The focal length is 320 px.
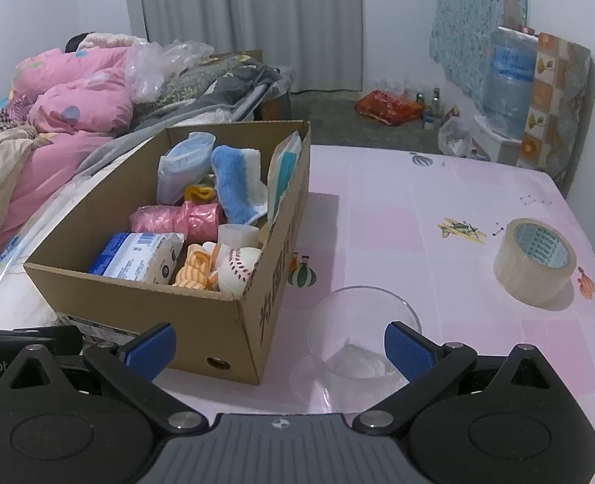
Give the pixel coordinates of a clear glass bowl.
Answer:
[365, 344]

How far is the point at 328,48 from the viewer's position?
2506 millimetres

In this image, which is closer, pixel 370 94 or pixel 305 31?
pixel 370 94

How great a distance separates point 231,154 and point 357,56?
106.50 inches

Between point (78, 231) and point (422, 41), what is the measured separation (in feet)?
8.98

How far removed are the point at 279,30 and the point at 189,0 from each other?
2.979 ft

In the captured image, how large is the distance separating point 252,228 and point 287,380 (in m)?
0.18

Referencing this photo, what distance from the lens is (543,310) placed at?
283mm

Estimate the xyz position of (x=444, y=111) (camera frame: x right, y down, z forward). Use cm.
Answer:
(108.1, -94.9, 208.1)

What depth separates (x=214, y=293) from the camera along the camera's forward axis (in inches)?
7.33

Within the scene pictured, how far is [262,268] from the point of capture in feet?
0.72

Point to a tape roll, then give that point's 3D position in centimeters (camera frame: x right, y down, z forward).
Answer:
[534, 263], at (24.4, 2.1, 27.1)

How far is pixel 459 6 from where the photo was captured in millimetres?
1491

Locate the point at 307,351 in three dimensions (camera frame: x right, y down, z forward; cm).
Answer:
(0.9, 9.6, 27.6)

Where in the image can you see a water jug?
(511, 74)

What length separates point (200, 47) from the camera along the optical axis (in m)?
0.90

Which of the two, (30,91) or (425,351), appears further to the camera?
(30,91)

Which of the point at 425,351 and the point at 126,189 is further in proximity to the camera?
the point at 126,189

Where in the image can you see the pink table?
(437,192)

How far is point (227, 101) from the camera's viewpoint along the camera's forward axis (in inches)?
31.78

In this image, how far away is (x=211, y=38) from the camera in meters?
2.54
